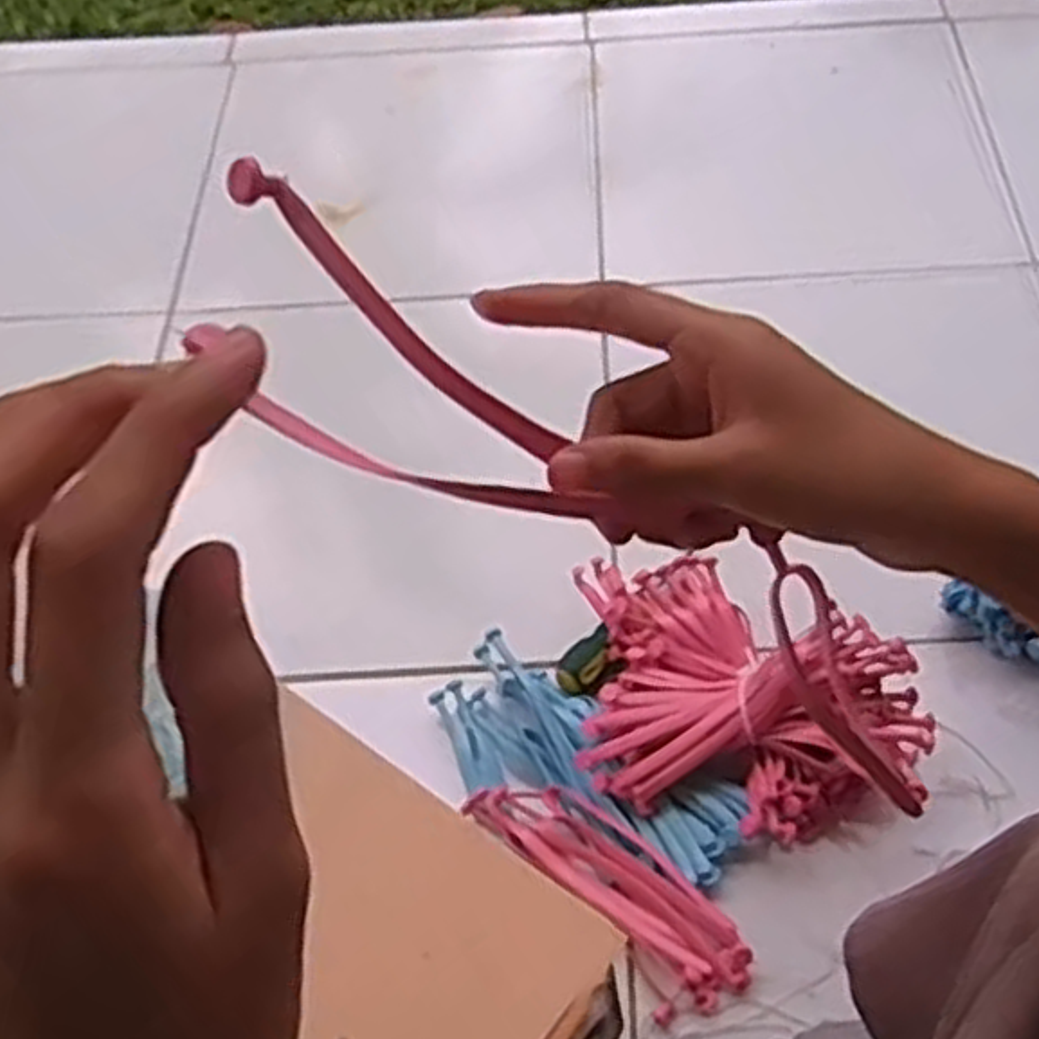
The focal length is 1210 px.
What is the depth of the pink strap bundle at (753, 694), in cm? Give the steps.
Opposite edges: (589, 725), (934, 725)
Real size ~ 23.1 cm
Apparent size = 934 - 589 = 345 px
Depth = focal length * real size / apparent size = 1210 * 23.1 / 345 = 81.0 cm
